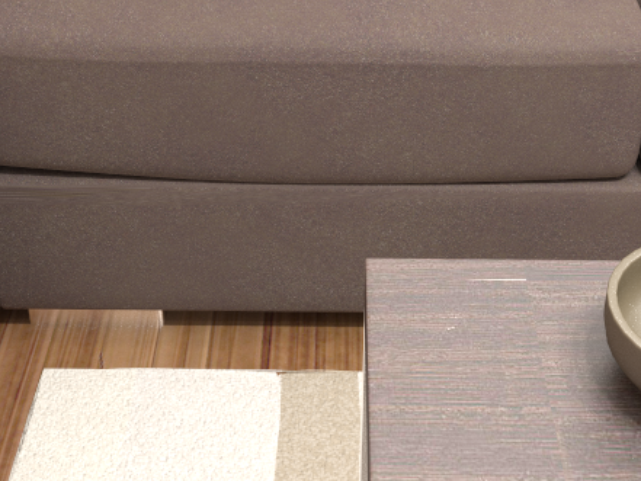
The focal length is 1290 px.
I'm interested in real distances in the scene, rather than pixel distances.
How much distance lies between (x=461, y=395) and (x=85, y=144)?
91cm

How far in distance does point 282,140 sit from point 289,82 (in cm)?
10

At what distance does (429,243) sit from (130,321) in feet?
1.70

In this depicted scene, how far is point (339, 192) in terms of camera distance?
1.95 m

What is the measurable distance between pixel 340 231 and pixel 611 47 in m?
0.50

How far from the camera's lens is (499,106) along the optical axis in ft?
6.05

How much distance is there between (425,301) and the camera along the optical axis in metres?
1.29

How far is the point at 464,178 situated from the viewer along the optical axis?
192cm

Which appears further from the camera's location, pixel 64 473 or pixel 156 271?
pixel 156 271

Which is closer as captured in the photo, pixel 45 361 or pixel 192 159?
pixel 192 159

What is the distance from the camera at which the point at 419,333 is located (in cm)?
125

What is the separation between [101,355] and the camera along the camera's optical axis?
82.0 inches

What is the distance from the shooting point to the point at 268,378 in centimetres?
204

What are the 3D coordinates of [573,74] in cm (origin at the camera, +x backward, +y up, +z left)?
(-182, 24, -36)

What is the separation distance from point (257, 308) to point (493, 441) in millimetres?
984

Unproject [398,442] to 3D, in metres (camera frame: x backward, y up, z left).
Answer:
(-1.13, -0.18, -0.07)

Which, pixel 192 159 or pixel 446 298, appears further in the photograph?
pixel 192 159

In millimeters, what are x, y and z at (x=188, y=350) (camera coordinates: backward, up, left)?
(-2091, -177, 212)

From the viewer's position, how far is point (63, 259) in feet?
6.65

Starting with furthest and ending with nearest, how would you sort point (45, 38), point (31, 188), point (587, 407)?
point (31, 188), point (45, 38), point (587, 407)

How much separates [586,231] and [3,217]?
2.94 ft

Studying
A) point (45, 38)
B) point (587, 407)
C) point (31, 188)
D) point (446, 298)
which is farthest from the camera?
point (31, 188)

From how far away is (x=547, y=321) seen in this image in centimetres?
126
